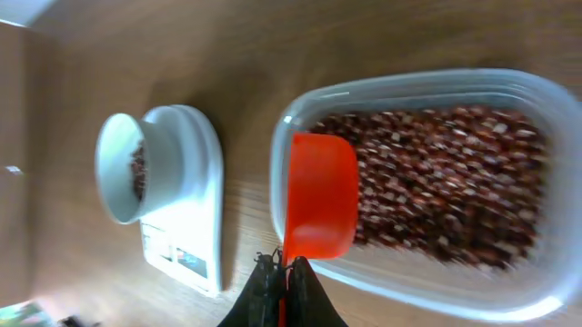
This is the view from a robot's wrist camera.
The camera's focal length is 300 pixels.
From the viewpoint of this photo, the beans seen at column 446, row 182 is 6.8 inches away.
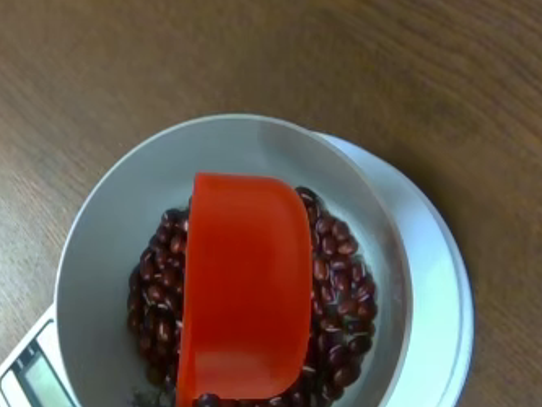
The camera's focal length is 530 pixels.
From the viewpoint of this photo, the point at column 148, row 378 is 7.6 inches away.
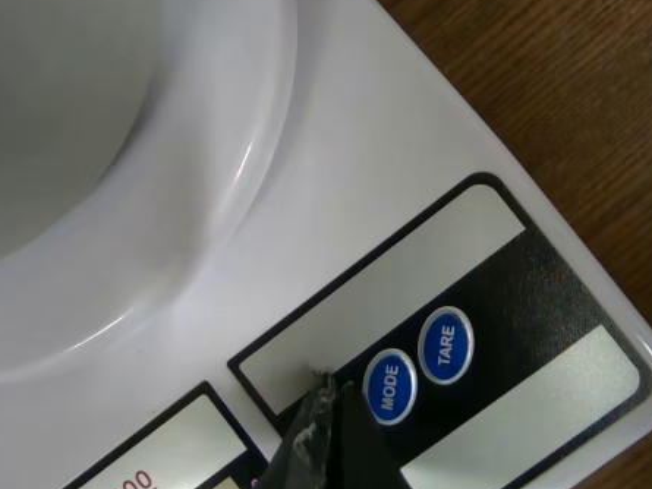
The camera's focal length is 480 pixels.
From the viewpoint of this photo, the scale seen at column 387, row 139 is 3.9 inches away.
